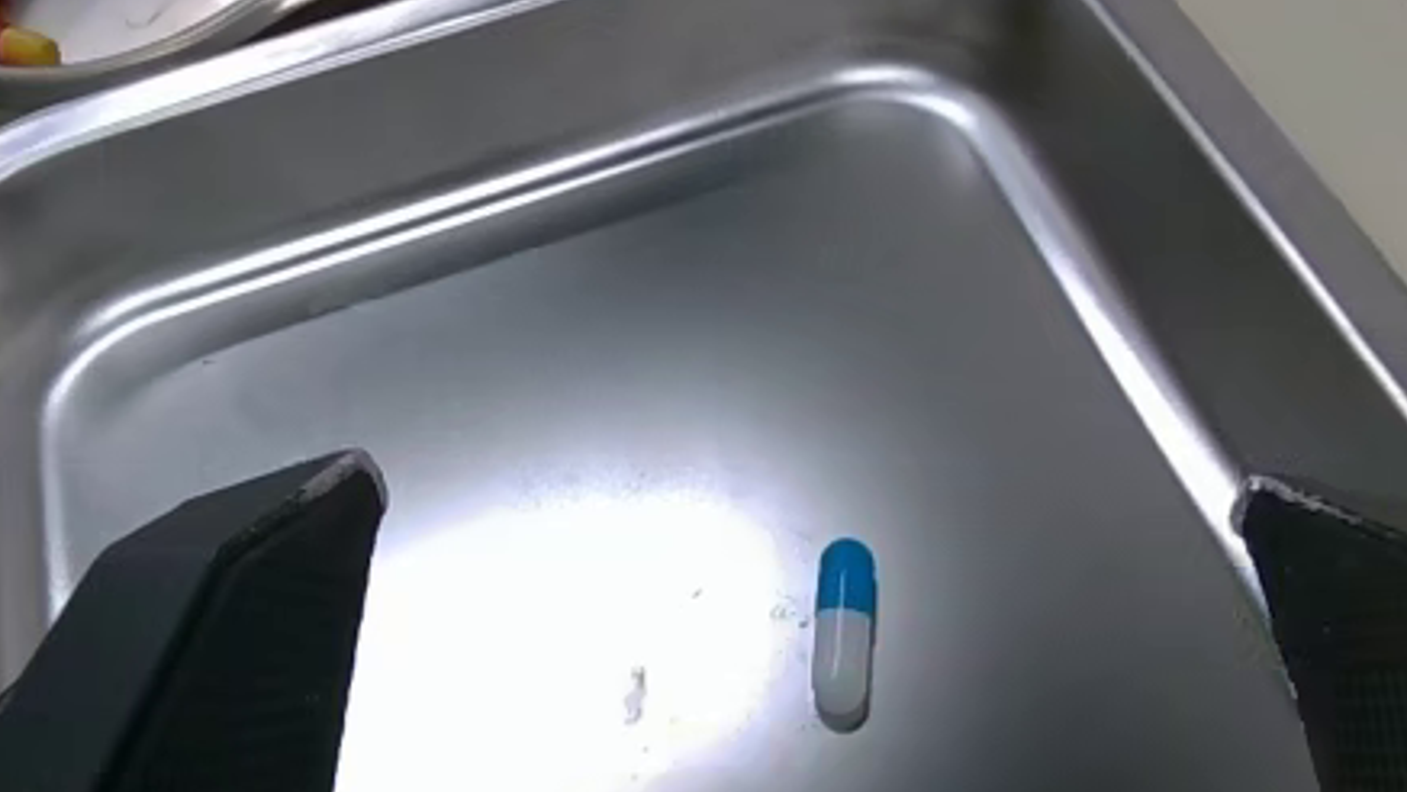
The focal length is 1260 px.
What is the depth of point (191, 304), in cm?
20.7
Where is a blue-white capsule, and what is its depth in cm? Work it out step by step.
Location: (841, 651)
Edge pixels: (838, 729), (849, 539)
Size in the image = sqrt((849 - 838)^2 + (729 - 539)^2) = 190 px
True size ≈ 2.6 cm
Distance = focal length * true size / size in the image = 1260 * 2.6 / 190 = 17.2 cm
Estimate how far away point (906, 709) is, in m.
0.169
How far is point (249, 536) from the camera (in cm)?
7.6
